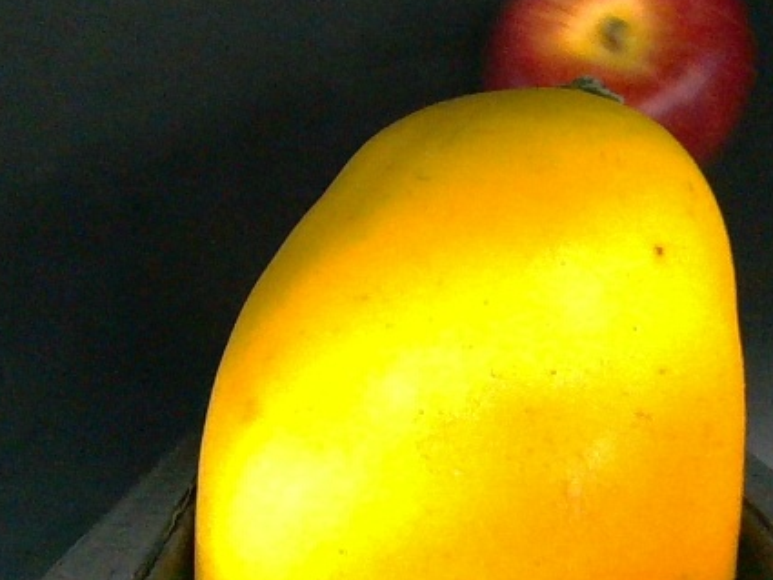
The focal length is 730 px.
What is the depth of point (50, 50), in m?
0.337
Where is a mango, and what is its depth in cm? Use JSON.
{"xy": [477, 359], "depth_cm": 6.5}
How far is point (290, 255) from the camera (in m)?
0.077
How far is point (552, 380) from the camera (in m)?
0.065
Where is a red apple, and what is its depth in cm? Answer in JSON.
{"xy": [621, 33], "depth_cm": 21.3}
